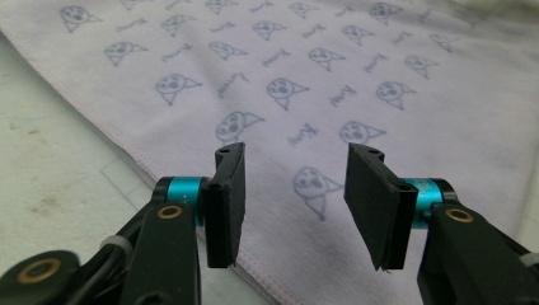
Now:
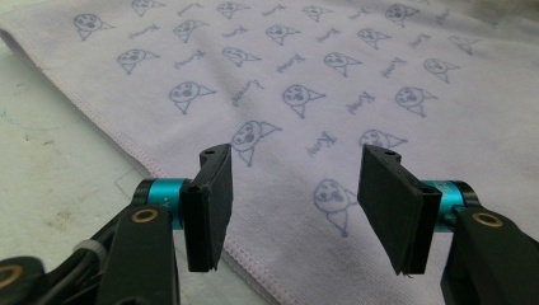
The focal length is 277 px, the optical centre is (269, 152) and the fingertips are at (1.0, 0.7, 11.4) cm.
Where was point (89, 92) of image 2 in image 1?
[75, 83]
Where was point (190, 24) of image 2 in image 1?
[177, 19]
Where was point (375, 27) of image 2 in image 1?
[360, 24]
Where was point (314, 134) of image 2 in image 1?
[297, 125]
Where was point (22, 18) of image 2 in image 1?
[7, 9]
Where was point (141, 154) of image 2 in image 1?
[127, 143]
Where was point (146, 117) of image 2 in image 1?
[133, 108]
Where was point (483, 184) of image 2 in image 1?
[456, 174]
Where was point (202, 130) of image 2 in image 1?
[188, 120]
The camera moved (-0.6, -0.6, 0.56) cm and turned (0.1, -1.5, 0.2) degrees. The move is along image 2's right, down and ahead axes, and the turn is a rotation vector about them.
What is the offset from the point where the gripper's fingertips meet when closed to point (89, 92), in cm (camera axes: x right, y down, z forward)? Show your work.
Match in image 1: (75, 83)
Lens distortion: small
With the camera's turn undone = (75, 83) rotated by (-0.1, 1.5, -0.2) degrees = (85, 85)
Disparity in y = 85 - 92 = -7 px, too small to triangulate
Depth by eye ≈ 19.0 cm
Right of the camera ≈ -12.5 cm
Down from the camera ≈ -4.2 cm
From the fingertips = (right, down, depth) - fingertips = (-12.5, -4.2, 19.0) - (1.0, 0.7, 11.4) = (-13.5, -4.9, 7.6) cm
Between the fingers? no
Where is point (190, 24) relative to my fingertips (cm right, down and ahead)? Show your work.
Match in image 1: (177, 19)
Lens distortion: small
With the camera's turn undone = (177, 19) rotated by (-0.1, 1.5, -0.2) degrees = (185, 21)
Disparity in x = 185 - 190 = -5 px, too small to triangulate
Depth by eye ≈ 25.0 cm
Right of the camera ≈ -7.3 cm
Down from the camera ≈ -11.6 cm
From the fingertips = (right, down, depth) - fingertips = (-7.3, -11.6, 25.0) - (1.0, 0.7, 11.4) = (-8.3, -12.3, 13.6) cm
Between the fingers? no
